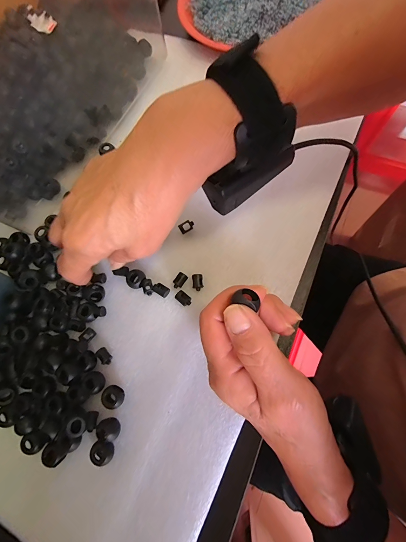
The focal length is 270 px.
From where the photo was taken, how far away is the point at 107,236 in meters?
0.17

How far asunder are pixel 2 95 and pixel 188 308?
0.948 ft

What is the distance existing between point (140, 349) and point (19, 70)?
12.23 inches

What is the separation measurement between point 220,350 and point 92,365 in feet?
0.42

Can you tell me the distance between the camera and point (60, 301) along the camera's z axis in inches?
9.80

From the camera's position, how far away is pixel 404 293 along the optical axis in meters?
0.35

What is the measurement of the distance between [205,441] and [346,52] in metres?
0.26

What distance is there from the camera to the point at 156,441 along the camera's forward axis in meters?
0.21

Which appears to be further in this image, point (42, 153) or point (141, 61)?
point (141, 61)

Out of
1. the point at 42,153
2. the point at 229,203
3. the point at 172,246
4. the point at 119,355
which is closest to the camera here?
the point at 229,203

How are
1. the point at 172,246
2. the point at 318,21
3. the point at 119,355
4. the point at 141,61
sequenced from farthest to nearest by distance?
the point at 141,61
the point at 172,246
the point at 119,355
the point at 318,21

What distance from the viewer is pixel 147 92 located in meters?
0.32

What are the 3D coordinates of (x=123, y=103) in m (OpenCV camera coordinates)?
(-0.090, -0.189, 0.306)

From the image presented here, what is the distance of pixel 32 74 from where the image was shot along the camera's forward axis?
0.28 meters

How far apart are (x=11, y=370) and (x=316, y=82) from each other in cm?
29.4

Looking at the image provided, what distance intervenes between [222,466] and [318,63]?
261 millimetres

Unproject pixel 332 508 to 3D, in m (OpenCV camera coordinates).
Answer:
(0.080, 0.147, 0.168)

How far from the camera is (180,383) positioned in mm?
224

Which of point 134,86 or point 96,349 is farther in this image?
point 134,86

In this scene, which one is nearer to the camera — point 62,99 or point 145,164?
point 145,164

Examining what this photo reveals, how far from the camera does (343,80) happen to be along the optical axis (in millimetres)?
139

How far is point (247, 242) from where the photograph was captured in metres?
0.26

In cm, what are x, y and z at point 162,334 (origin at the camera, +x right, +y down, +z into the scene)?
(-3.5, 5.5, 23.7)
